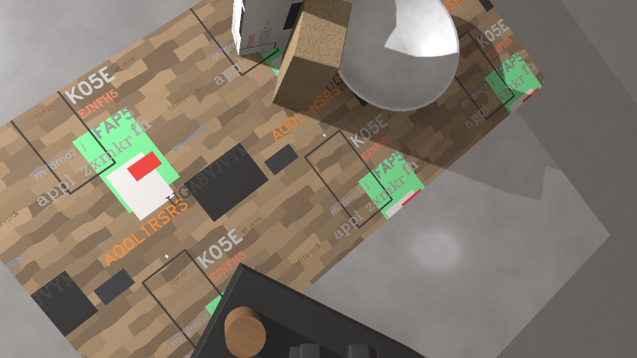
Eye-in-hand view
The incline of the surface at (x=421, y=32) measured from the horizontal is 41 degrees.
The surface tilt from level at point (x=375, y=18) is 32 degrees.
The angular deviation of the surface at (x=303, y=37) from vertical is 90 degrees.
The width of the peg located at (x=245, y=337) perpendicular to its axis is 3cm.
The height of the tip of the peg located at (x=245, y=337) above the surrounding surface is 4cm.
